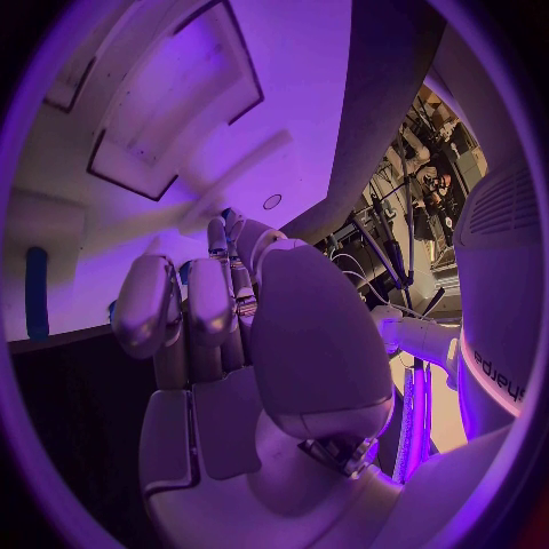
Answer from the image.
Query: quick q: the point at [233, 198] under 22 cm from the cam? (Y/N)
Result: Y
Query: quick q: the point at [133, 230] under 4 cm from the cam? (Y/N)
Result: N
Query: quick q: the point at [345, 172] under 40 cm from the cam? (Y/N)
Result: Y
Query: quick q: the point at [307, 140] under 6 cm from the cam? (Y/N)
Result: N
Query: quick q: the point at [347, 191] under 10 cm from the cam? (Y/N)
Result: N
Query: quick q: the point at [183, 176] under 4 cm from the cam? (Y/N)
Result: N
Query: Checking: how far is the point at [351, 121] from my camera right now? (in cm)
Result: about 10.8 cm
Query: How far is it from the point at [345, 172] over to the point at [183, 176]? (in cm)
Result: about 21.8 cm
